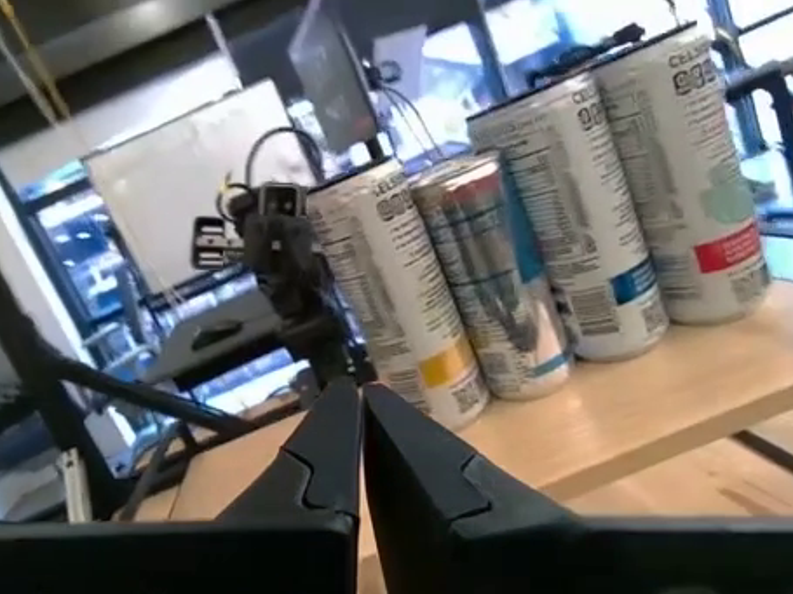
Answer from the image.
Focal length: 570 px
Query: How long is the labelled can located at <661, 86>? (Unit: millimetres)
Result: Maybe 154 millimeters.
